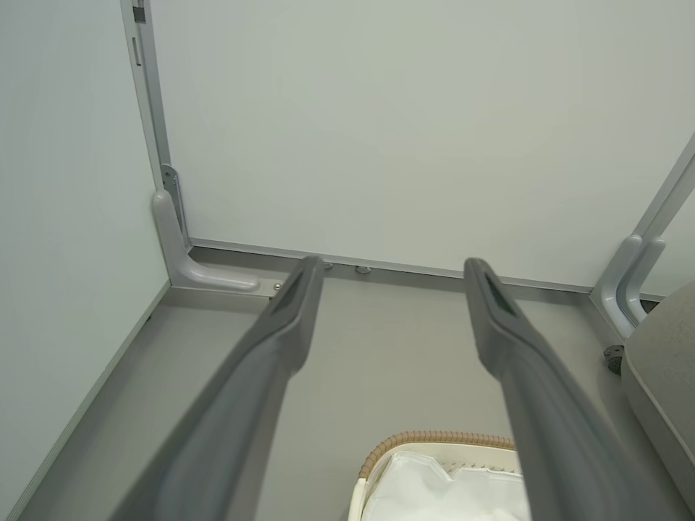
Query: Between the spot at (381, 447) and the spot at (285, 37), which is at greater depth?
Result: the spot at (285, 37)
Query: Say the depth of the spot at (45, 284). In inches, please. Round it. Write numbers in words.
Result: fifteen inches
Query: What's the as-the-crow-flies distance from the spot at (381, 447) to the spot at (285, 37) in inches? Round it. Write numbers in words.
Result: twenty-three inches
Query: What's the range from the camera to the spot at (489, 399) in inches? Round it. Write numbers in words.
Result: twenty-four inches
Query: Depth estimate for the spot at (351, 270), please. In inches, please. Round it. Write numbers in words.
Result: thirty-four inches
